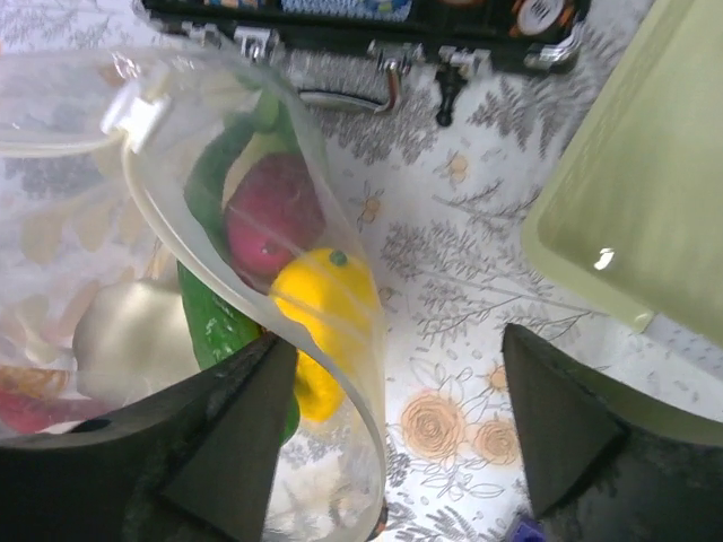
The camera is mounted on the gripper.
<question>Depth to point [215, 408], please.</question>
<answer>8.9 cm</answer>
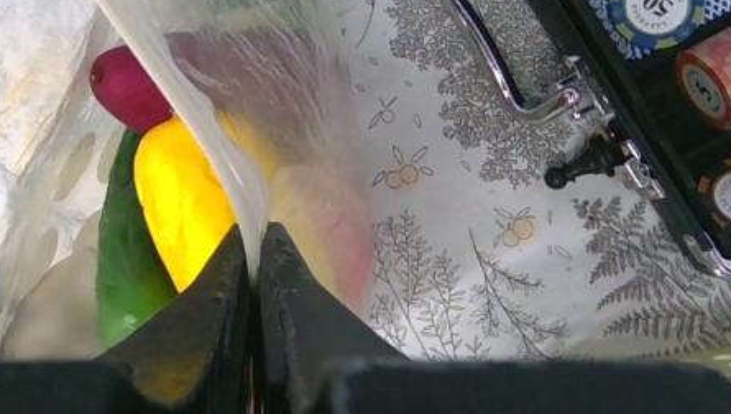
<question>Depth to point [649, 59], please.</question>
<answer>34.1 cm</answer>
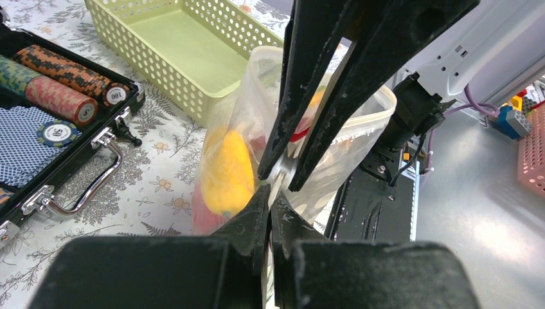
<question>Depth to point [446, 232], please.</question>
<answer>46.8 cm</answer>
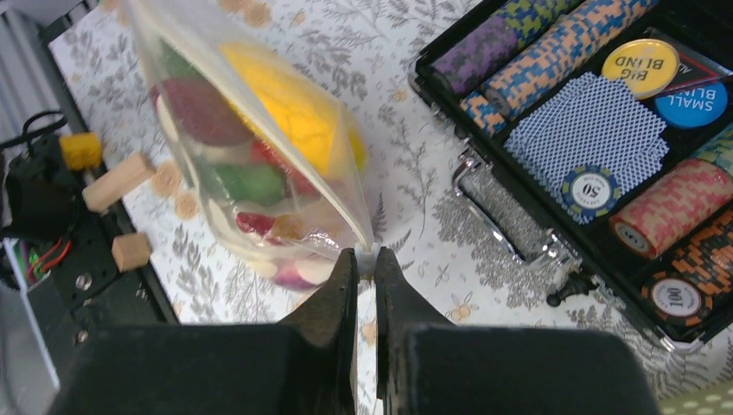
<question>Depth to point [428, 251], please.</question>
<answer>32.7 cm</answer>
